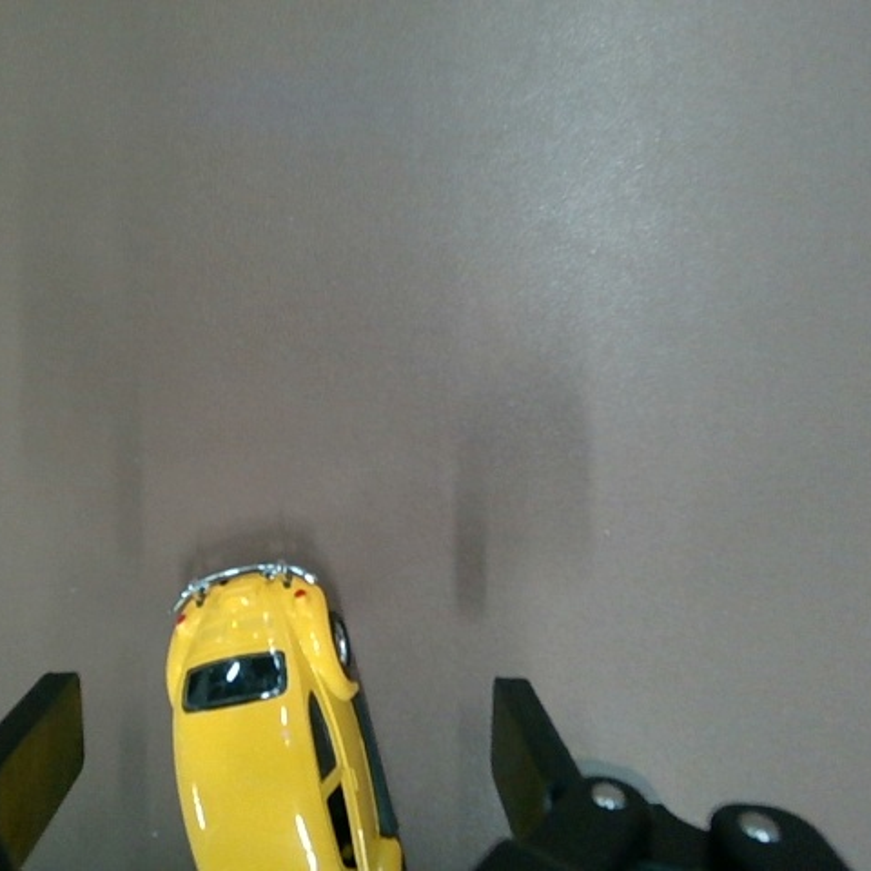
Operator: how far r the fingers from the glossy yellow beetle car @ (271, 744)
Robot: 0.5 inches
